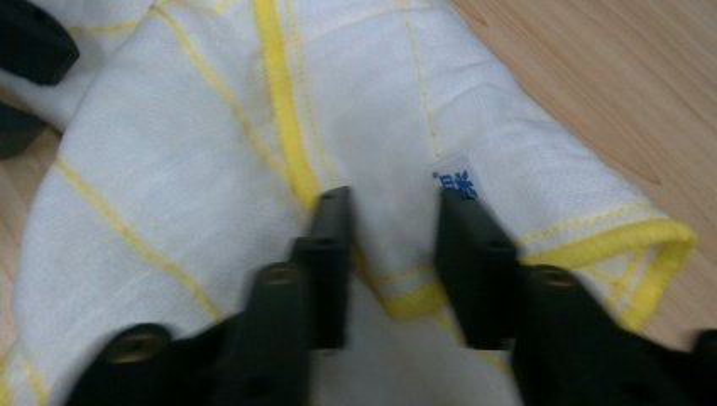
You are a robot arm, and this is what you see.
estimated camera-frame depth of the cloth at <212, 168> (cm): 8.5
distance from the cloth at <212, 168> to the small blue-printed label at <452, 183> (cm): 6.0
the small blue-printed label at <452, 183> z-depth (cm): 9.6
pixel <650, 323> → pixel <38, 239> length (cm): 17.1
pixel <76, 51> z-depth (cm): 10.2
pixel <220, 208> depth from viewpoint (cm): 8.2
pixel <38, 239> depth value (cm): 6.8
